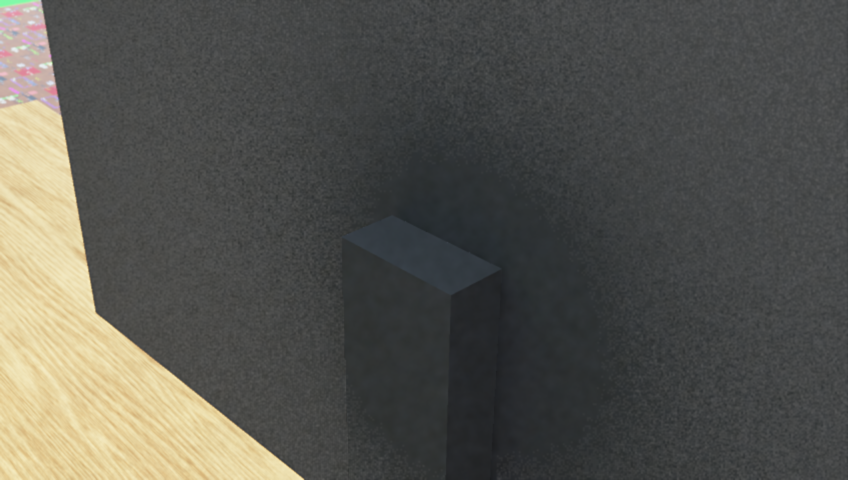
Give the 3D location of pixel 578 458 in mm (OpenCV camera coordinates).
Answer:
(54, 76, 343)

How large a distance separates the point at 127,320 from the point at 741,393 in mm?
414

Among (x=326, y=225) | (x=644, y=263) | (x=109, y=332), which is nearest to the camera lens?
(x=644, y=263)

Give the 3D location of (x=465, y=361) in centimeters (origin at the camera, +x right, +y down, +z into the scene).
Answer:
(1.4, 4.2, 34.1)

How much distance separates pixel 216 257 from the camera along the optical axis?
0.487 m

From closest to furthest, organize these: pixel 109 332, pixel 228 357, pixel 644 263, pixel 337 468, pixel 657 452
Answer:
pixel 644 263 → pixel 657 452 → pixel 337 468 → pixel 228 357 → pixel 109 332

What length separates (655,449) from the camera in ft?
1.034

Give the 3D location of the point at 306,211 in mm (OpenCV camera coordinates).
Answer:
(-49, -12, 415)

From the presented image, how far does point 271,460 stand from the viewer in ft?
2.184

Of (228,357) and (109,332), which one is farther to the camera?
(109,332)

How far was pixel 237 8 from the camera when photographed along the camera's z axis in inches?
15.85

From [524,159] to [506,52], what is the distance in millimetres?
34

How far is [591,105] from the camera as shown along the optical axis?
0.288m

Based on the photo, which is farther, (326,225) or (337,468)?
(337,468)

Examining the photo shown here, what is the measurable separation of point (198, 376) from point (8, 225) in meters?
0.502

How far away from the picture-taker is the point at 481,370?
13.79 inches

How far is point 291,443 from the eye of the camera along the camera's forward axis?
1.624ft

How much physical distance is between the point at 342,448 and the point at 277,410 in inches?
2.00

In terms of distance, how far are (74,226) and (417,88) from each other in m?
0.704

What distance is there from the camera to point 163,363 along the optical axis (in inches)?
22.79

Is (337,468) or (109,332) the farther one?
(109,332)

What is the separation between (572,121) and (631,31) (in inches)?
1.40

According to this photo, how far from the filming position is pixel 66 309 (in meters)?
0.827
